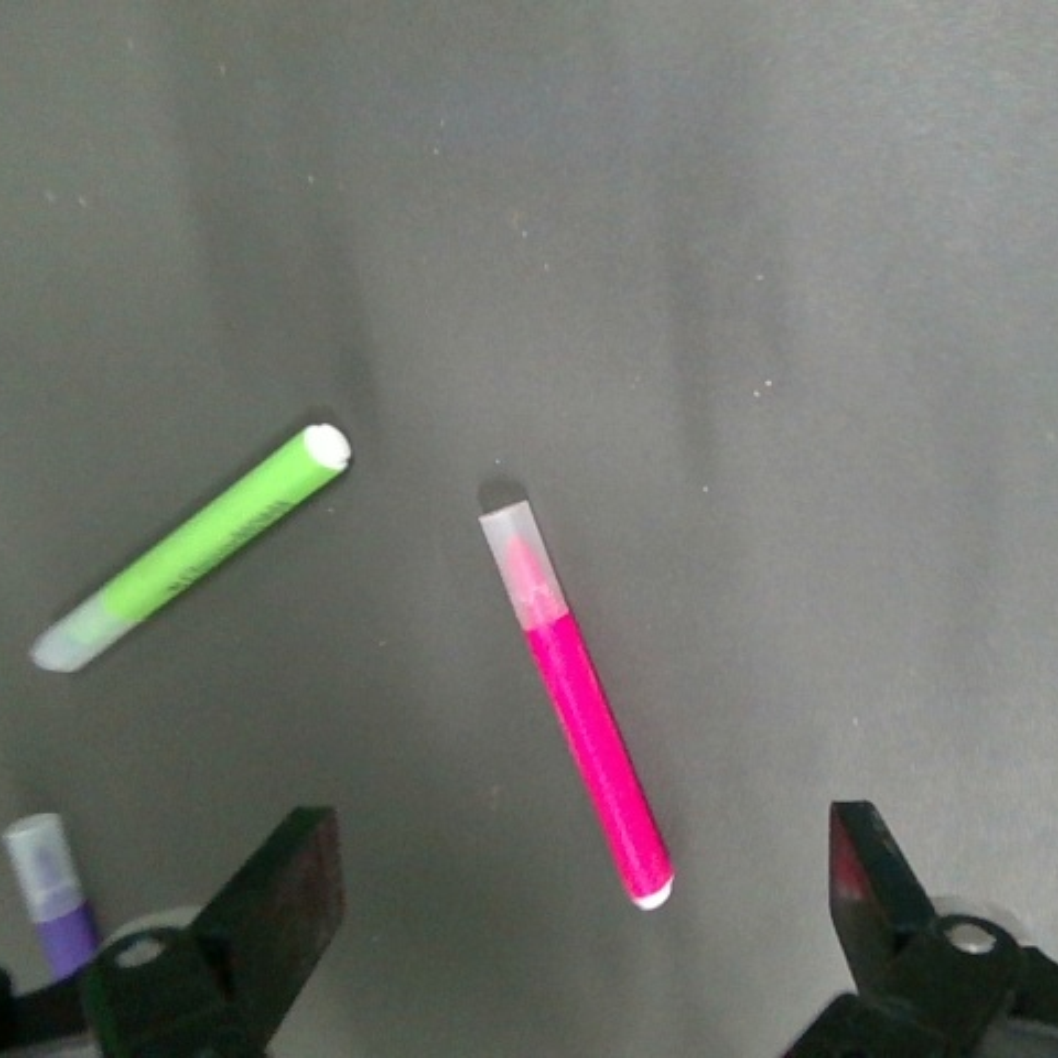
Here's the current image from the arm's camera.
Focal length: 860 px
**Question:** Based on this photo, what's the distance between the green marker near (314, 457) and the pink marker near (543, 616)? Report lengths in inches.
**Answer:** Approximately 3.2 inches.

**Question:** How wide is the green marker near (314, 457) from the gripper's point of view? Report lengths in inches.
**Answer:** Around 0.6 inches across.

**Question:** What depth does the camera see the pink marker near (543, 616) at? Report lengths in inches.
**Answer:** Approximately 9.9 inches.

